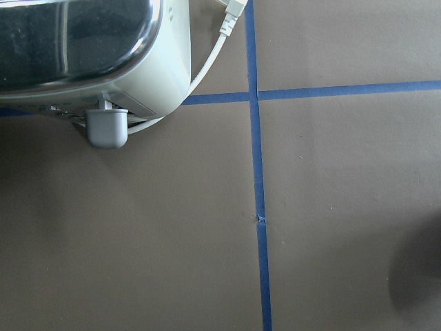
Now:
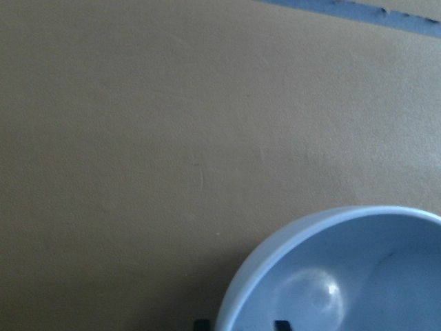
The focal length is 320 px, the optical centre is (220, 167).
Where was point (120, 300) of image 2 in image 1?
[388, 241]
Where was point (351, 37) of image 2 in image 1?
out of view
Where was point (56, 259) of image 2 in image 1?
[358, 224]
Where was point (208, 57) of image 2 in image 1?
[412, 121]
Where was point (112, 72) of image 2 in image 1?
[371, 137]
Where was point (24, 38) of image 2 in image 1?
[333, 130]
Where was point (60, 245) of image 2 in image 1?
[359, 218]
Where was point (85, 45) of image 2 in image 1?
[358, 127]
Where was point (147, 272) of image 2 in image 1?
[399, 226]
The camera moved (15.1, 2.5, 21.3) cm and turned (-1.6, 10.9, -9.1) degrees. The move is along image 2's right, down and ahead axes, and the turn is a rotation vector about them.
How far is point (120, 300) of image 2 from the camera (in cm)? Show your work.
Match in image 1: (388, 241)
Lens distortion: small
Corrected for the turn = (388, 241) rotated by (1.6, -10.9, 9.1) degrees = (304, 246)
Disparity in x = 304 - 120 = 184 px
Pixels from centre = 304 - 220 = 84 px
Depth = (focal length * move right - pixels from centre * move ahead) / disparity = (320 * 15.1 - 84 * 21.3) / 184 = (4832 - 1789.2) / 184 = 3042.8 / 184 = 16.5 cm
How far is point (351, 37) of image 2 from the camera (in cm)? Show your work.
Match in image 1: out of view, so can't triangulate
Depth by eye ~ 17.7 cm
